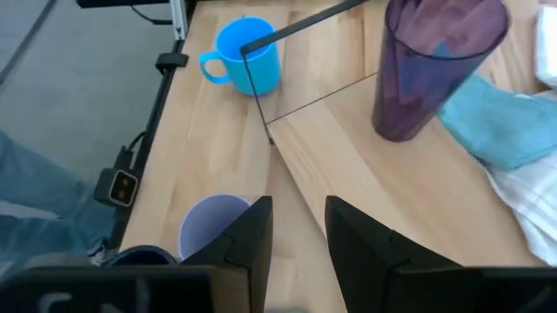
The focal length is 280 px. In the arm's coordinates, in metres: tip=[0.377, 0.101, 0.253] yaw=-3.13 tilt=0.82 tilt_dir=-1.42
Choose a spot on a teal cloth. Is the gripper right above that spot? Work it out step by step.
Teal cloth: at (499, 122)
Going straight down, the gripper lands at: (317, 266)
Gap right in the image ≈ 0.233 m
Gap up in the image ≈ 0.158 m
Image right, in the arm's axes = (cos(yaw), sin(yaw)) = (cos(-3.13), sin(-3.13)) = (-1.000, -0.012)
Image up, in the arm's axes = (-sin(yaw), cos(yaw)) = (0.012, -1.000)
Move = gap right * image right + gap up * image up = 0.233 * (-1.000, -0.012) + 0.158 * (0.012, -1.000) = (-0.231, -0.161) m
Goal = tip + move = (0.377, 0.101) + (-0.231, -0.161) = (0.146, -0.060) m
Length of the move = sqrt((-0.231)^2 + (-0.161)^2) = 0.282 m
Lined up (within 0.02 m)? 0.282 >= 0.02, so no
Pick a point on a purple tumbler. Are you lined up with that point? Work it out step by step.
Purple tumbler: at (444, 34)
Going straight down, the gripper lands at: (317, 266)
Gap right in the image ≈ 0.135 m
Gap up in the image ≈ 0.191 m
Image right, in the arm's axes = (cos(yaw), sin(yaw)) = (cos(-3.13), sin(-3.13)) = (-1.000, -0.012)
Image up, in the arm's axes = (-sin(yaw), cos(yaw)) = (0.012, -1.000)
Move = gap right * image right + gap up * image up = 0.135 * (-1.000, -0.012) + 0.191 * (0.012, -1.000) = (-0.133, -0.193) m
Goal = tip + move = (0.377, 0.101) + (-0.133, -0.193) = (0.244, -0.092) m
Length of the move = sqrt((-0.133)^2 + (-0.193)^2) = 0.234 m
Lined up (within 0.02 m)? 0.234 >= 0.02, so no
